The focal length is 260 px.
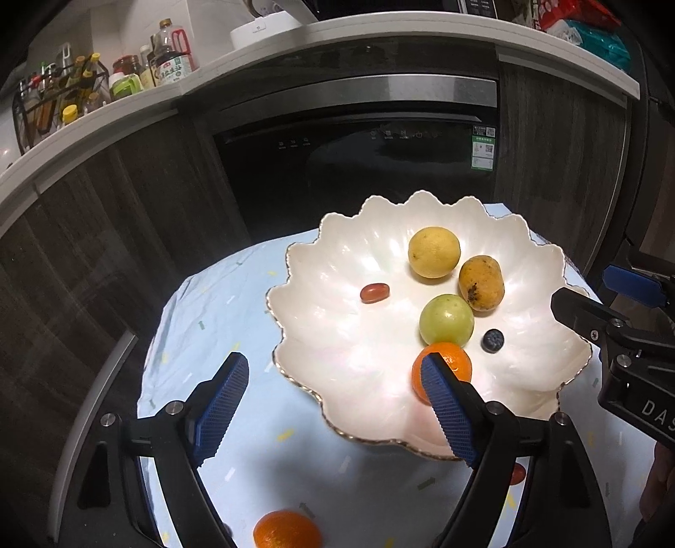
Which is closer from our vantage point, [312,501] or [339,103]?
[312,501]

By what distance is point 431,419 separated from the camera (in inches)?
6.47

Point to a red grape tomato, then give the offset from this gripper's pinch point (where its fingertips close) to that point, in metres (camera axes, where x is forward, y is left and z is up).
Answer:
[373, 292], offset (0.126, -0.040, 0.030)

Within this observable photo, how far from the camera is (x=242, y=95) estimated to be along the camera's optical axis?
1.280ft

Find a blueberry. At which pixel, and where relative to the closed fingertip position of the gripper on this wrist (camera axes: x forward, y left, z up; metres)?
(493, 340), offset (0.063, -0.140, -0.011)

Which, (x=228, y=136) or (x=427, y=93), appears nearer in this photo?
(x=427, y=93)

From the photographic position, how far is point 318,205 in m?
0.552

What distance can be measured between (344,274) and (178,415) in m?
0.225

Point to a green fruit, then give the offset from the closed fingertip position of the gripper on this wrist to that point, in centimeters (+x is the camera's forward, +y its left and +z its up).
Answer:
(446, 319), offset (5.6, -8.7, 1.0)

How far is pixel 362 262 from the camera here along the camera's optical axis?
0.286 meters

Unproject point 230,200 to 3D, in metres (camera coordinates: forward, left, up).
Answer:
(0.596, 0.261, 0.222)

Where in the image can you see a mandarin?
(452, 363)

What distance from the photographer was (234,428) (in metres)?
0.191

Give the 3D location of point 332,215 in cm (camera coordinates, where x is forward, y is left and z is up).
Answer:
(27.9, 0.2, 8.0)

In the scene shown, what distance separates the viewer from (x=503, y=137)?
32.4 cm

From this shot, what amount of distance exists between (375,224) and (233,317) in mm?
198

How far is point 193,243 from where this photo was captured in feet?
1.758

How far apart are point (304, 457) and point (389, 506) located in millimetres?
77

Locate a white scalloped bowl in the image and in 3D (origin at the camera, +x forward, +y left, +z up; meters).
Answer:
(337, 337), at (0.233, -0.003, -0.046)

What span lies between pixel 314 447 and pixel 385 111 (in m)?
0.480

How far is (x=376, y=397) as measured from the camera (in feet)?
0.607

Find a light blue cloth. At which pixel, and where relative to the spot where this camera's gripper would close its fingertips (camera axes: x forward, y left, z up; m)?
[202,321], offset (0.157, 0.161, -0.006)

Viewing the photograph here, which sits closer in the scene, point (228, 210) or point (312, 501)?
point (312, 501)
